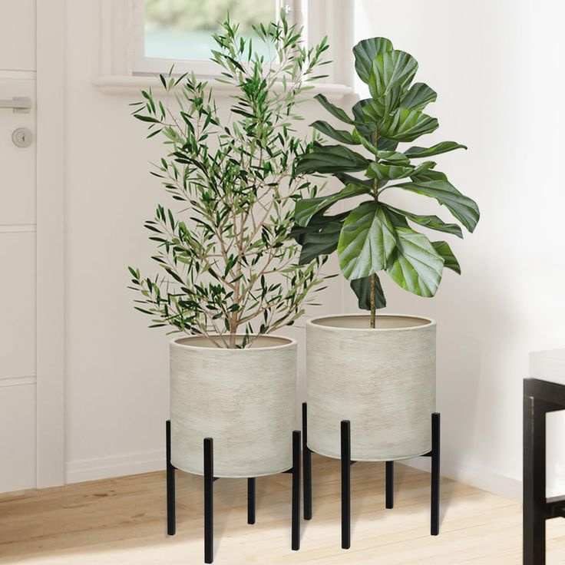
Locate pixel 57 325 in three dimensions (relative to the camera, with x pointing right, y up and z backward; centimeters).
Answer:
(-61, -12, -252)

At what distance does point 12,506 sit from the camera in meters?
2.36

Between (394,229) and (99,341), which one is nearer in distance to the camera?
(394,229)

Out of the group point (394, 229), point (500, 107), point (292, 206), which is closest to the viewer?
point (394, 229)

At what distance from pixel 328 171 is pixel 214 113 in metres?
0.65

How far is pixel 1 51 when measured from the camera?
95.5 inches

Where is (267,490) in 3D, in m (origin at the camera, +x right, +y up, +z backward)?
(-0.04, -0.56, -2.48)

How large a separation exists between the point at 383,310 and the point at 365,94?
0.69 meters

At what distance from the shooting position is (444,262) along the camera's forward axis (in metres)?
2.05

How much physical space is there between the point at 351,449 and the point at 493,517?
1.49ft

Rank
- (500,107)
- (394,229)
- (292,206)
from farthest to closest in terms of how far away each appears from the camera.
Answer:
(292,206)
(500,107)
(394,229)

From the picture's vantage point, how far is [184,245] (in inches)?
94.0

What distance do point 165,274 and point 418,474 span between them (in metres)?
0.94

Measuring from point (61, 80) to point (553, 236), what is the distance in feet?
4.46

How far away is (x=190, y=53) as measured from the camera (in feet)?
9.15

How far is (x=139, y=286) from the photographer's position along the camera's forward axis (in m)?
2.67

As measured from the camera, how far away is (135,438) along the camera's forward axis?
8.78 feet

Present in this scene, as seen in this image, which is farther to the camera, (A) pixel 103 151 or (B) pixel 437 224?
(A) pixel 103 151

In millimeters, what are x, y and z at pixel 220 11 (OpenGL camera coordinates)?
(-191, 836, -2844)

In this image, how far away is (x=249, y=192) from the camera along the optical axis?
220cm

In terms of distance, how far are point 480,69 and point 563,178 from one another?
1.38 feet

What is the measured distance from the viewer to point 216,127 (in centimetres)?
276

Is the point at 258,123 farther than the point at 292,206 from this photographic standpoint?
No
